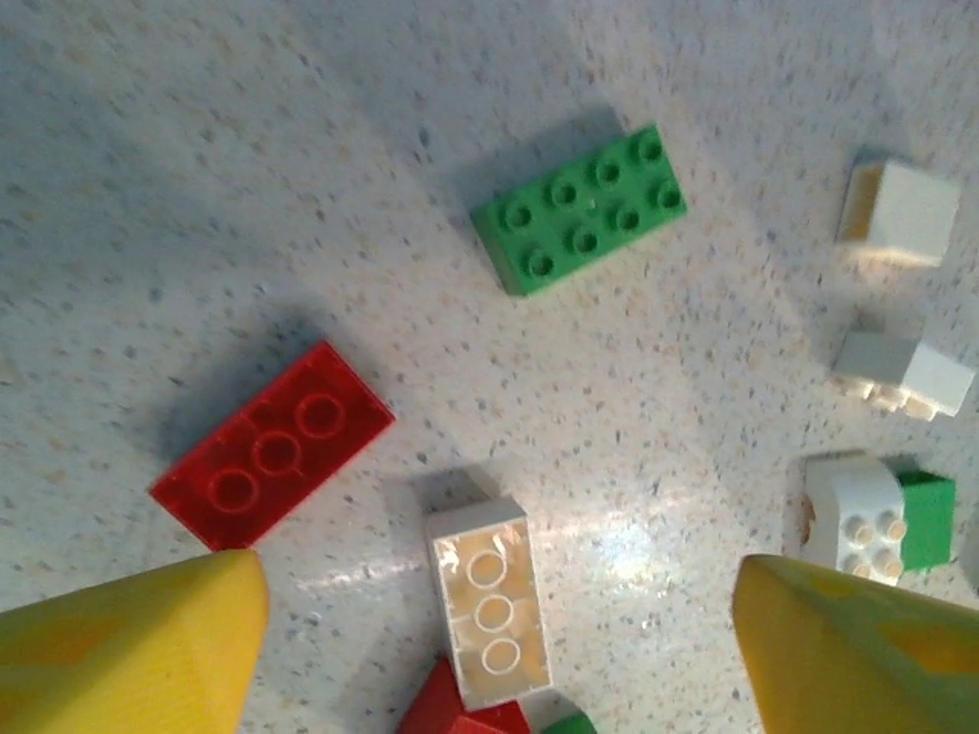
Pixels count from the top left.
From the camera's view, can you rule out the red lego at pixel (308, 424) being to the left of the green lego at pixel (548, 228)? No
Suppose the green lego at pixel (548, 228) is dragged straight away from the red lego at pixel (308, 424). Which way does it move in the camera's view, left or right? Right
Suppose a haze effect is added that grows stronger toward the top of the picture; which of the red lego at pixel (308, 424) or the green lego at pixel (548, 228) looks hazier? The green lego
